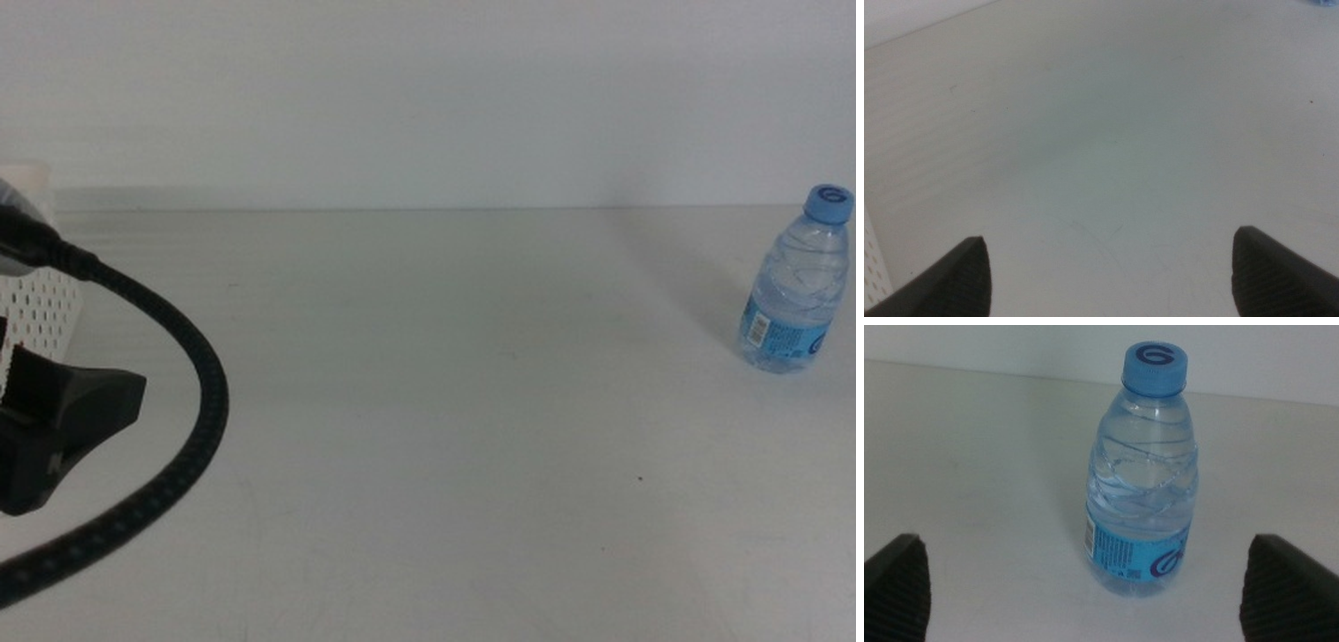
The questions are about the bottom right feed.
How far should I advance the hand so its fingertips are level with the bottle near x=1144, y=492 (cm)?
15.7 cm
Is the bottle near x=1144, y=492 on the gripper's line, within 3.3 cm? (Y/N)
N
